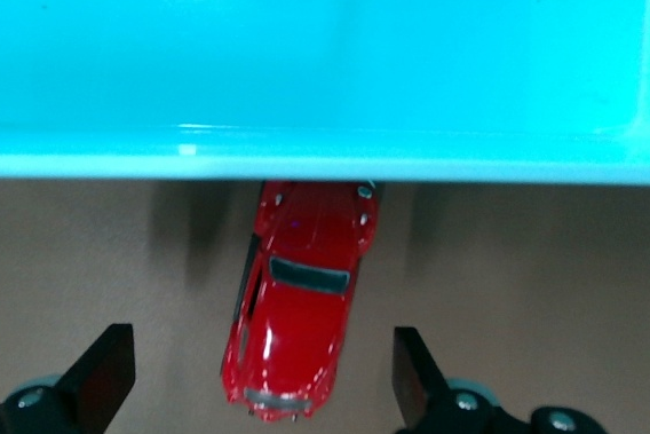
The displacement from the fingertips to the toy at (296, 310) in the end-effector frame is 11 millimetres right, 18 millimetres up and 18 millimetres back.
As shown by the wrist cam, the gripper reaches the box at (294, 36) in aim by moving up.
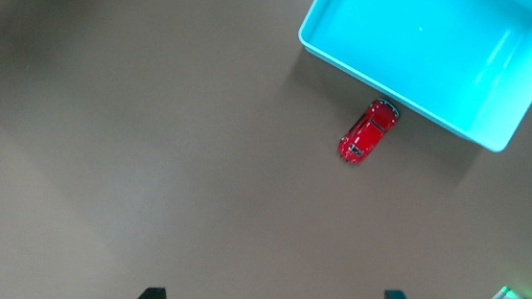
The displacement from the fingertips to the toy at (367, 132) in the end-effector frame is 107 millimetres right, 60 millimetres up and 384 millimetres forward.
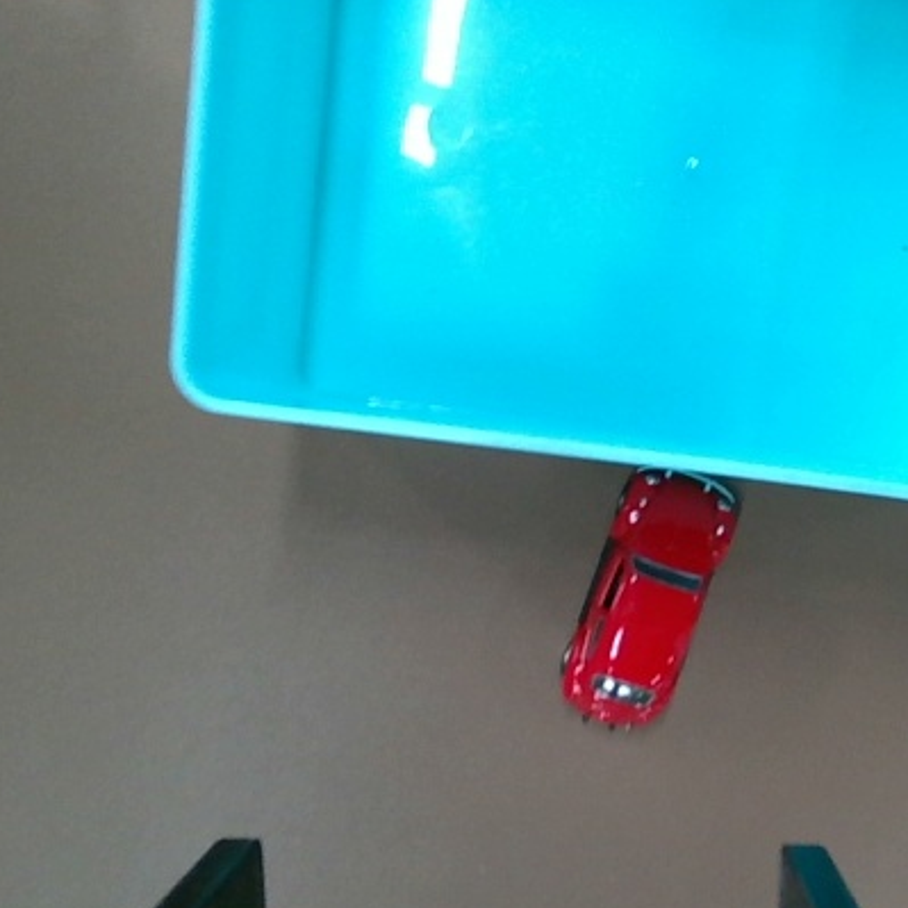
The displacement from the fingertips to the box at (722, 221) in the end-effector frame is 65 millimetres right, 164 millimetres up and 201 millimetres forward.
